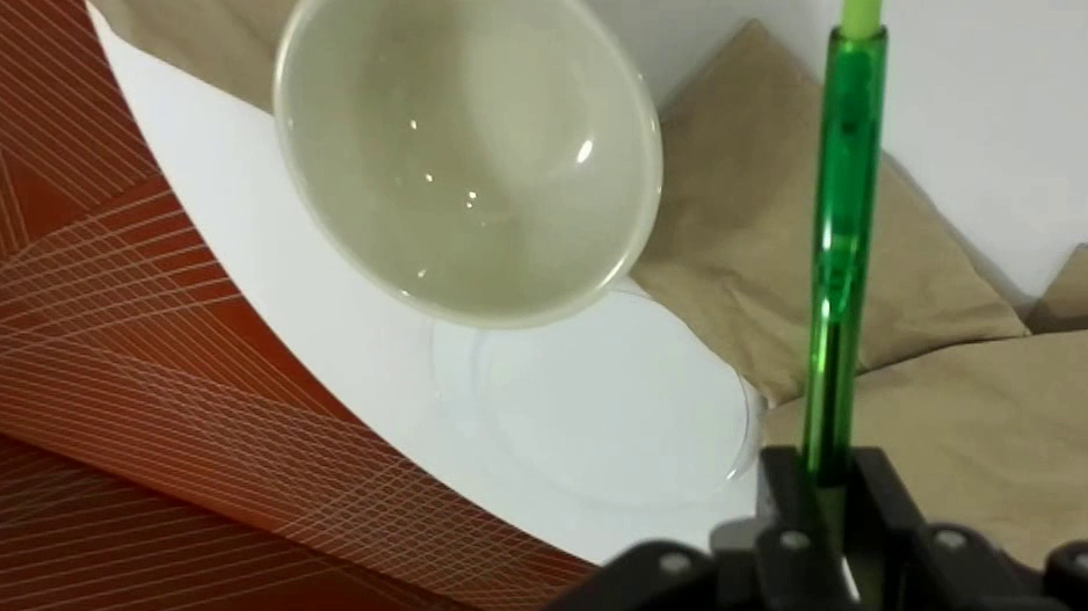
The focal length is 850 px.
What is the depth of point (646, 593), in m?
0.113
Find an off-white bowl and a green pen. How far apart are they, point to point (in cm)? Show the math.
Off-white bowl: pixel (465, 106), depth ≈ 31.8 cm
Green pen: pixel (857, 42), depth ≈ 12.9 cm
Difference across the image ≈ 11.9 cm
Depth difference = 31.8 - 12.9 = 18.9 cm
Straight-line distance = √(difference across the image² + depth difference²) = √(11.9² + 18.9²) = 22.3 cm
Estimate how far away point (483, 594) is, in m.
0.952
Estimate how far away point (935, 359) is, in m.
0.352
